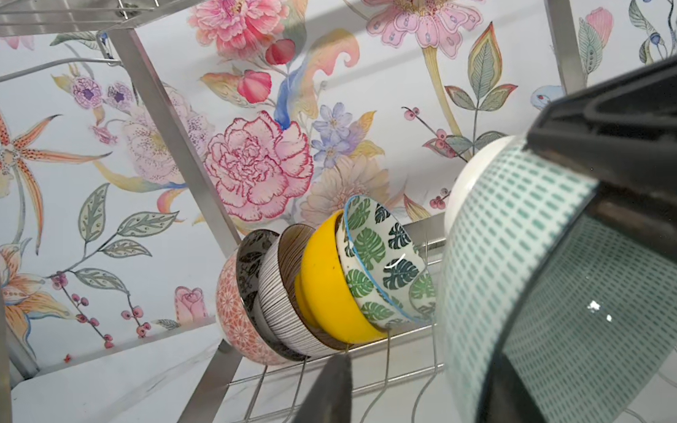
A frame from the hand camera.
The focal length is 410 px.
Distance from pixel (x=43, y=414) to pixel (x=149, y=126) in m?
0.333 metres
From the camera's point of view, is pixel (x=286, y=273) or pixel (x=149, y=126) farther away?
Pixel (x=149, y=126)
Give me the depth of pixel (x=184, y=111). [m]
0.548 metres
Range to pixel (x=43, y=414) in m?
0.595 metres
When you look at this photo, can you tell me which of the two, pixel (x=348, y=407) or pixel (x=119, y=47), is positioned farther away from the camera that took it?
Pixel (x=119, y=47)
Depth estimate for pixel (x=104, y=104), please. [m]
0.564 metres
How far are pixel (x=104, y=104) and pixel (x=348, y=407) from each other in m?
0.573 metres
